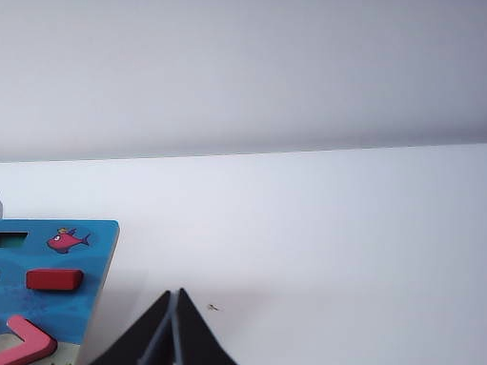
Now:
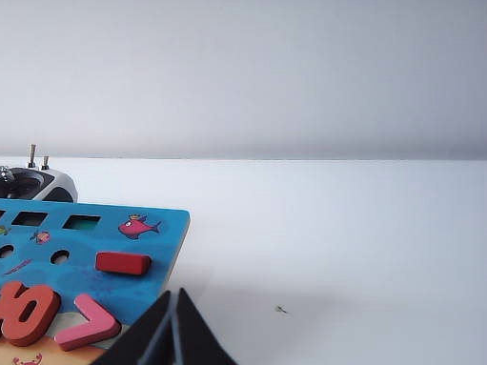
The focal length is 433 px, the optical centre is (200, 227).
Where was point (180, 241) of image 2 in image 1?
[111, 252]
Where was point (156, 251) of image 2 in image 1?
[88, 264]
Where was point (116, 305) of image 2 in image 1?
[50, 323]
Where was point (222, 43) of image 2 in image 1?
[141, 43]
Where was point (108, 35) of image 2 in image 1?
[22, 36]
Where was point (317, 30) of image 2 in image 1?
[232, 30]
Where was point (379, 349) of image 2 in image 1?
[300, 335]
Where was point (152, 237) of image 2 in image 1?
[83, 250]
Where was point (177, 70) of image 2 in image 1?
[98, 71]
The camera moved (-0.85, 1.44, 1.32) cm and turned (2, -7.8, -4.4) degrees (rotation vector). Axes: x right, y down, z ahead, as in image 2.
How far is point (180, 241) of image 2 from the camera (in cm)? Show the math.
Match in image 1: (111, 252)
Lens distortion: small
Without the rotation = (111, 252) rotated by (-2, 7.8, 4.4) degrees = (169, 262)
Parallax in y = 262 - 241 = 21 px
Pixels from centre = 262 - 227 = 35 px
Depth = (focal length * move down - pixels from centre * move ahead) / parallax = (433 * 1.44 - 35 * 1.32) / 21 = (623.52 - 46.2) / 21 = 577.32 / 21 = 27.5 cm
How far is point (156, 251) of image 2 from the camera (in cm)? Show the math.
Match in image 1: (88, 264)
Lens distortion: small
Without the rotation = (88, 264) rotated by (-2, 7.8, 4.4) degrees = (146, 272)
Parallax in y = 272 - 251 = 21 px
Pixels from centre = 272 - 227 = 45 px
Depth = (focal length * move down - pixels from centre * move ahead) / parallax = (433 * 1.44 - 45 * 1.32) / 21 = (623.52 - 59.4) / 21 = 564.12 / 21 = 26.9 cm
